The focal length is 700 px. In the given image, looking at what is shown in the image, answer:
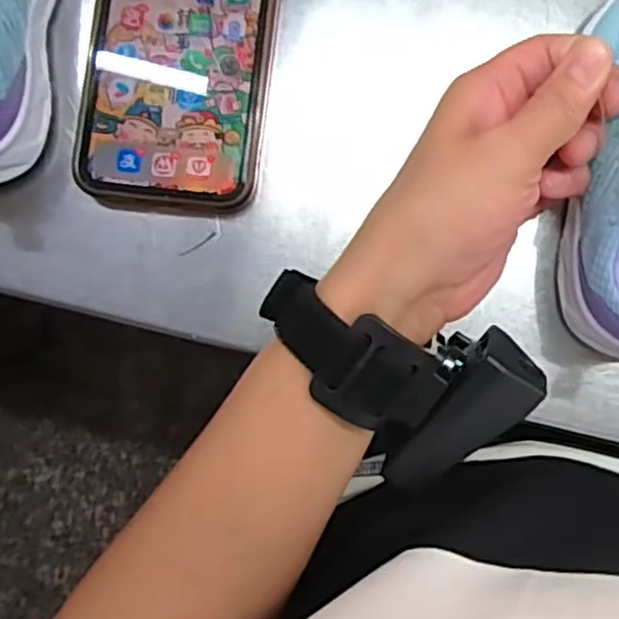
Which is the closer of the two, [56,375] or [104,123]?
[104,123]

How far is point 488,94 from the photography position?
0.24m

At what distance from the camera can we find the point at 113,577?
10.90 inches

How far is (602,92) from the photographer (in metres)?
0.24

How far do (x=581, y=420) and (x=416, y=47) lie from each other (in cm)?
18.2

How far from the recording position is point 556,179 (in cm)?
26.0

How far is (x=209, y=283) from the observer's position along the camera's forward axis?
1.042 ft

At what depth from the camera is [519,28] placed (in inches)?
11.83

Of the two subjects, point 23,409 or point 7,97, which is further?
point 23,409

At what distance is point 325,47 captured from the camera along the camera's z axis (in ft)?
0.99

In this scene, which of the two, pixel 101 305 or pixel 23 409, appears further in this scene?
pixel 23 409

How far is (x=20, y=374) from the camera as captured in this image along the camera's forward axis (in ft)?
3.51

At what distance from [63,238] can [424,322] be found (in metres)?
0.17

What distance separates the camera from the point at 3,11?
10.91 inches

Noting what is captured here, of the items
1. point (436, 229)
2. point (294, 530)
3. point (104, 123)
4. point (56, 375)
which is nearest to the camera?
point (436, 229)

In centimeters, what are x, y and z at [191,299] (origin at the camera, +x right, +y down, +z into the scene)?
(-5.2, -0.6, 31.9)

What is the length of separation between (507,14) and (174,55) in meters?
0.15

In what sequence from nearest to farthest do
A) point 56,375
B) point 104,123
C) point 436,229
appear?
point 436,229 → point 104,123 → point 56,375

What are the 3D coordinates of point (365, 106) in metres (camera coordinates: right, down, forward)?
(0.025, -0.091, 0.303)

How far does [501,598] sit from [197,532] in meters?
0.11

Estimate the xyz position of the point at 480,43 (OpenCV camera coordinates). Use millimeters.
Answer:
(78, -122, 303)

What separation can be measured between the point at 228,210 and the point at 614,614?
214 mm

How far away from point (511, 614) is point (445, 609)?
0.074ft
